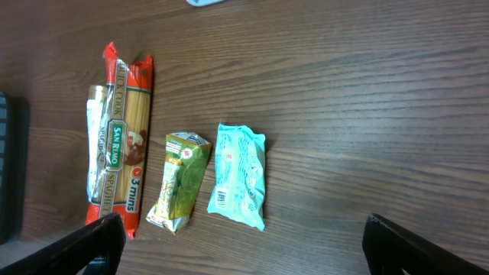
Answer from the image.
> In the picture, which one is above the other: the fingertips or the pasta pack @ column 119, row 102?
the pasta pack @ column 119, row 102
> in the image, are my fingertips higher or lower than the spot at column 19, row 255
higher
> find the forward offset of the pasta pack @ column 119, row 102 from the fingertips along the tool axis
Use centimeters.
29.2
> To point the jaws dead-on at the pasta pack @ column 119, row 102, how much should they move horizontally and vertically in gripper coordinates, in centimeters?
19.0 left, 3.9 down
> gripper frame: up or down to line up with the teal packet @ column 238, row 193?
down
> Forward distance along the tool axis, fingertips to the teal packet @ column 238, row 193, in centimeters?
18.5
